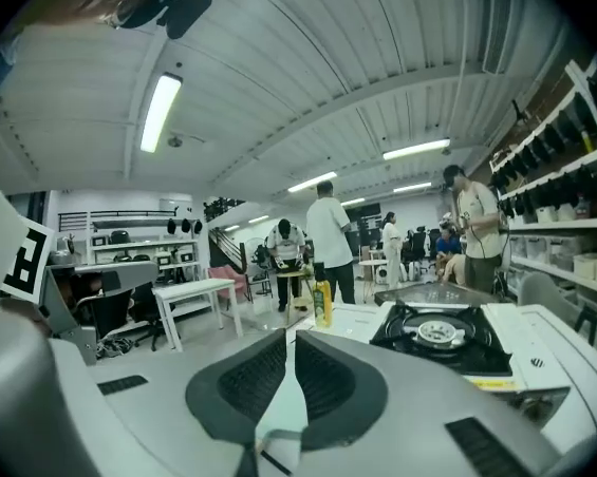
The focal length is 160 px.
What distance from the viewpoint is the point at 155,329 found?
1580 millimetres

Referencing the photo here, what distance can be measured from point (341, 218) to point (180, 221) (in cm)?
278.9

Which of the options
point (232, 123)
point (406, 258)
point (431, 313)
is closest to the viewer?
point (431, 313)

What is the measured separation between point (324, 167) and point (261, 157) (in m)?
1.722

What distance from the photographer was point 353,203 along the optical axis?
5317 mm

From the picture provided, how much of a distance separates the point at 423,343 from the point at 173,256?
3.418m

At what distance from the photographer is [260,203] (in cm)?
498.8

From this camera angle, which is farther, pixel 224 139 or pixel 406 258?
pixel 406 258

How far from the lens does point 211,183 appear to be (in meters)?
3.621

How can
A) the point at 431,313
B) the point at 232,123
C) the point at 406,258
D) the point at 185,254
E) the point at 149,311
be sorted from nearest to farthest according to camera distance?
1. the point at 431,313
2. the point at 149,311
3. the point at 232,123
4. the point at 185,254
5. the point at 406,258

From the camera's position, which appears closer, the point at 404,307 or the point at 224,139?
the point at 404,307

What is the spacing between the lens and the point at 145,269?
139 mm

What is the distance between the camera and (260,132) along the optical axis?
2.322 metres

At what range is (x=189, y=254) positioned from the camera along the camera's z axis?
275.3cm

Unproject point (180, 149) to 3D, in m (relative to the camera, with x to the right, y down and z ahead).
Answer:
(-1.986, -1.567, 2.161)

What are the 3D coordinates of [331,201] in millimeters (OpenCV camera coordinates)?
(353, -405, 1696)

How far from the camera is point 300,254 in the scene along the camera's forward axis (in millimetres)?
2430

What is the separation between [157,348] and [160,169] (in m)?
3.210

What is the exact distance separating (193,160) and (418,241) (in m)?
5.810

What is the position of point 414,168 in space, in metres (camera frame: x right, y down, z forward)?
(3.292, -2.035, 3.845)

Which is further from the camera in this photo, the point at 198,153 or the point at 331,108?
the point at 198,153

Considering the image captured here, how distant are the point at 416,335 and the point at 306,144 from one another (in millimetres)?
3255

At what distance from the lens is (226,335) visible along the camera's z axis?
1882 mm
